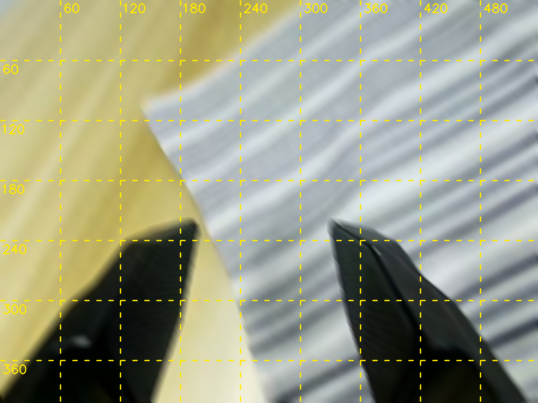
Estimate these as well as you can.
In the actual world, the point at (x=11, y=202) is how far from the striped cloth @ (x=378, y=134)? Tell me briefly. ~0.296 m
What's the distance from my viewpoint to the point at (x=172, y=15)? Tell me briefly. Looks like 0.242 m.
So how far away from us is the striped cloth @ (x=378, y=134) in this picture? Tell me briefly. It's about 0.146 m away.
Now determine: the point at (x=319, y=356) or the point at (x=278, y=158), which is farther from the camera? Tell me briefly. It's the point at (x=278, y=158).
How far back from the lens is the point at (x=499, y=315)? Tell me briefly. The camera is 0.109 m from the point at (x=499, y=315).
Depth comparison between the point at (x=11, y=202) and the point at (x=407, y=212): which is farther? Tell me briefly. The point at (x=11, y=202).
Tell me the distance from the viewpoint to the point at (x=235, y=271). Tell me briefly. The camera is 0.138 m from the point at (x=235, y=271).
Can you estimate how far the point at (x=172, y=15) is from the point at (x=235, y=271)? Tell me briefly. That's roughly 0.255 m.
